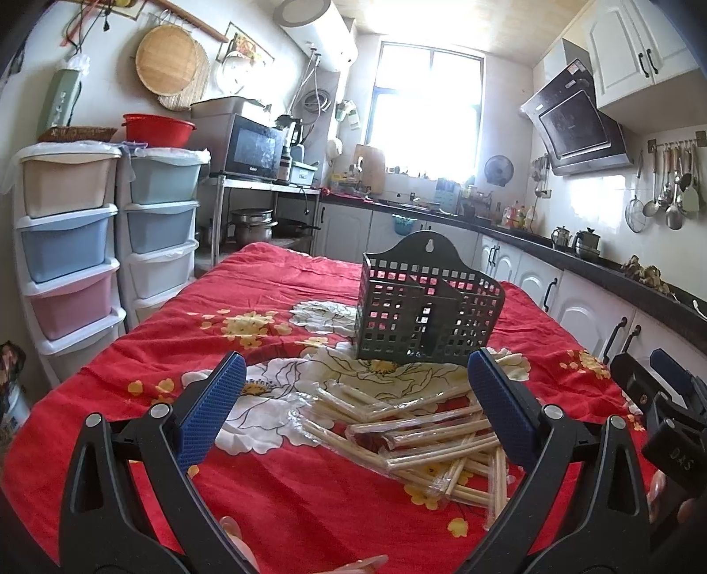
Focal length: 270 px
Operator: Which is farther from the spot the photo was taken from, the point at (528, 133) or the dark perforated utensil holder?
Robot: the point at (528, 133)
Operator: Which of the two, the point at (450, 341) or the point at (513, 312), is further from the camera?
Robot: the point at (513, 312)
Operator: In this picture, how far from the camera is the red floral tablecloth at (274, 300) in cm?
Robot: 43.7 cm
